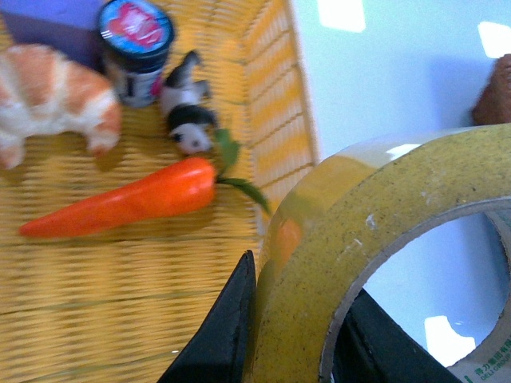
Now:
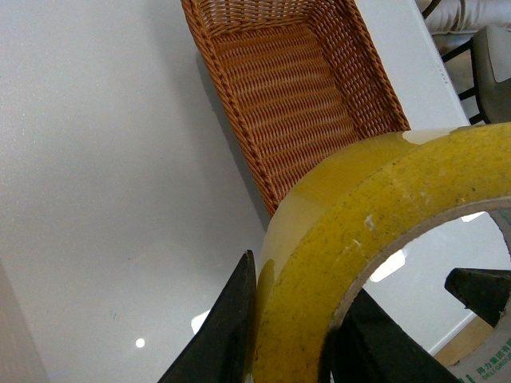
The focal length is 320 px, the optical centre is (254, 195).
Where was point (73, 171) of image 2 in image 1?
hidden
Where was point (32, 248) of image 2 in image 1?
hidden
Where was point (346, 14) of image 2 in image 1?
out of view
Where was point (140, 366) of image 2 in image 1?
out of view
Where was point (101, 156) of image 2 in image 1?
hidden
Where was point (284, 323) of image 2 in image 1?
moved
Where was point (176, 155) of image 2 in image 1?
hidden
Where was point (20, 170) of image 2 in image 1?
hidden
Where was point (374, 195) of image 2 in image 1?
moved
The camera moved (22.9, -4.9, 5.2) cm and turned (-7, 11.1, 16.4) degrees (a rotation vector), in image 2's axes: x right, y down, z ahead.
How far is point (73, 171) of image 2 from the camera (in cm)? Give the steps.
Same point in image 1: hidden, so can't triangulate
Depth: about 31.4 cm
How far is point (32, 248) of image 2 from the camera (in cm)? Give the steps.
Same point in image 1: hidden, so can't triangulate
Depth: about 28.4 cm
